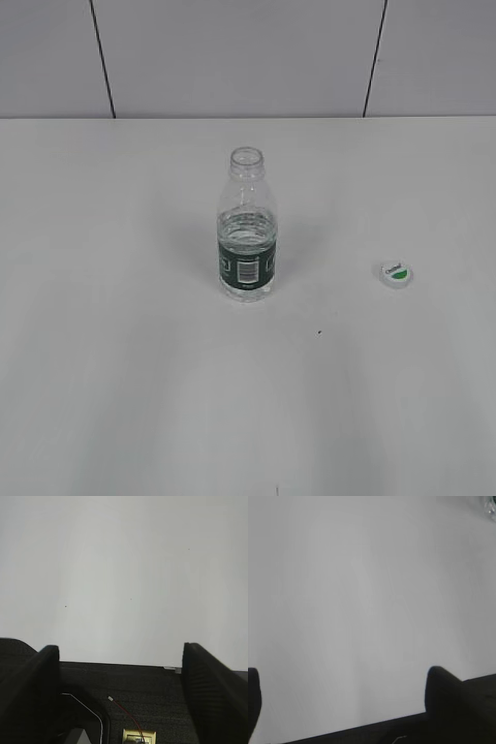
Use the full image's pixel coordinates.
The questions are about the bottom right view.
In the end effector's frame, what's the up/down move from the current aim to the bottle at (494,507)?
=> Offset is 3.3 inches up.
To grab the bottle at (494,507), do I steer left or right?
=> Right for the bottle at (494,507).
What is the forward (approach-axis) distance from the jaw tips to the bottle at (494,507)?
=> About 11.8 inches, forward only.
